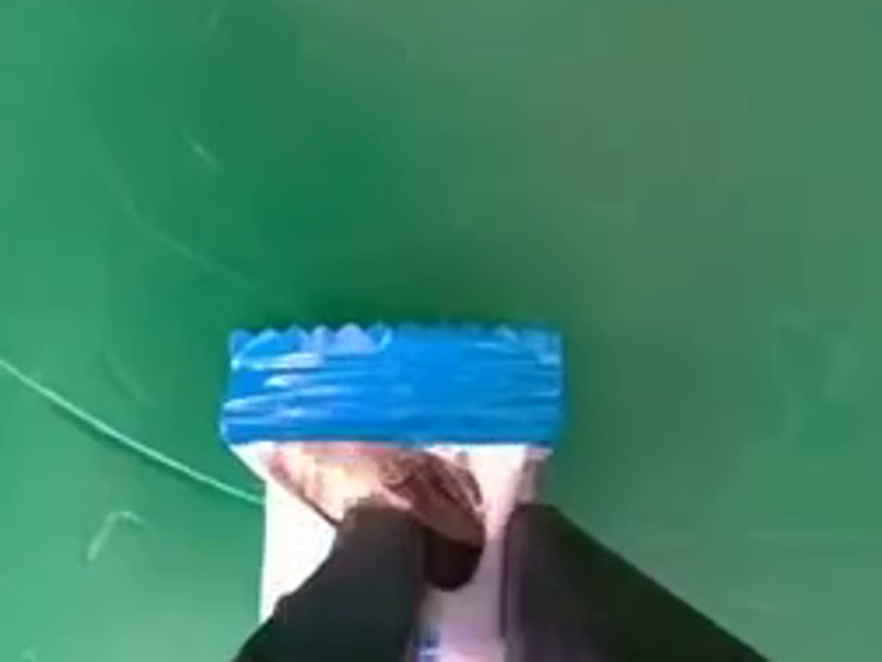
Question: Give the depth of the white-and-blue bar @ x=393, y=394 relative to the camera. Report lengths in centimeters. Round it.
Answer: 11 centimeters.

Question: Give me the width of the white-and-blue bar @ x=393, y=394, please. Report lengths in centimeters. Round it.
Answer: 1 centimeter.

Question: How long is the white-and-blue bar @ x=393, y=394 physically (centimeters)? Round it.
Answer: 3 centimeters.

